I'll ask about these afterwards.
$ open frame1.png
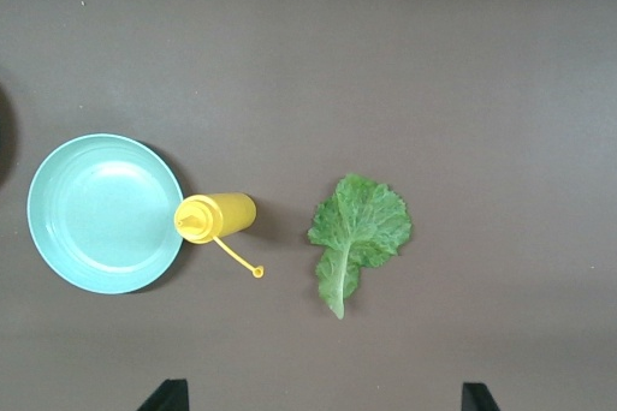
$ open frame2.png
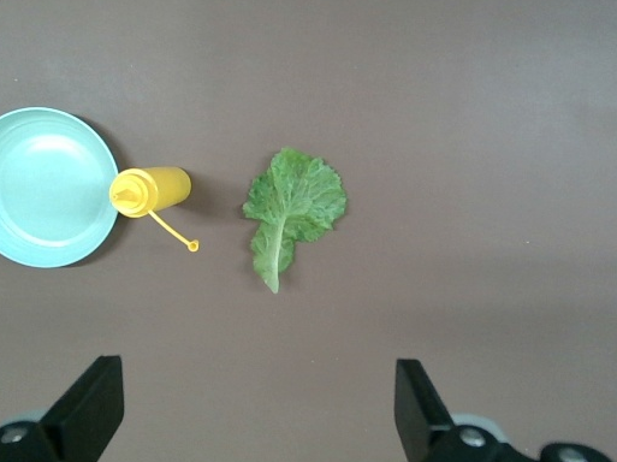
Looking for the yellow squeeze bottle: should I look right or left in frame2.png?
left
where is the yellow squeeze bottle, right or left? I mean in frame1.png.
left
